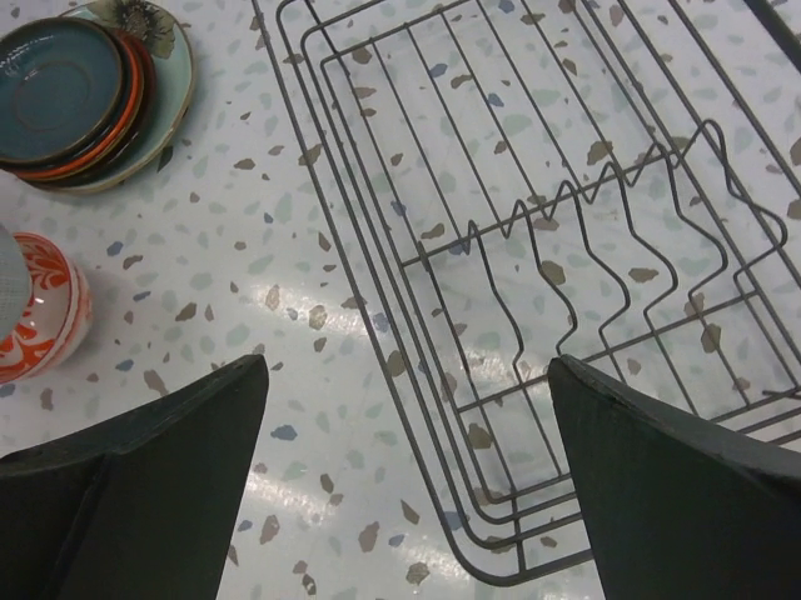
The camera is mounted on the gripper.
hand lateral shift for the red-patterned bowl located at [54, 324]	9.7 inches to the left.
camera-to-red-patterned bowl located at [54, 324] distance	13.3 inches.
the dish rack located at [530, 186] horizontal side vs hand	Right.
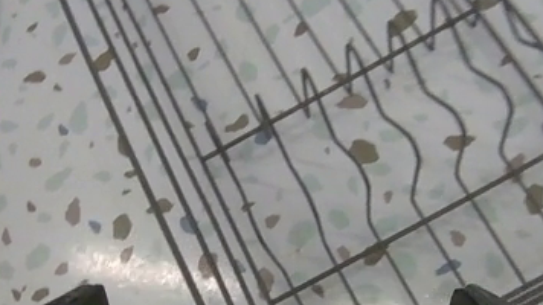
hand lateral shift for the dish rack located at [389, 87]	3.0 inches to the right.
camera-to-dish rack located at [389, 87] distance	16.3 inches.
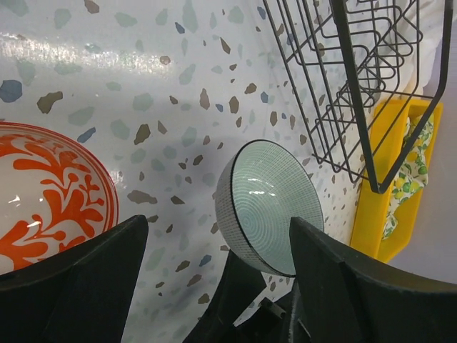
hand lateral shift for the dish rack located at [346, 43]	4.0 inches to the right.
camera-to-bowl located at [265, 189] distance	10.4 inches.
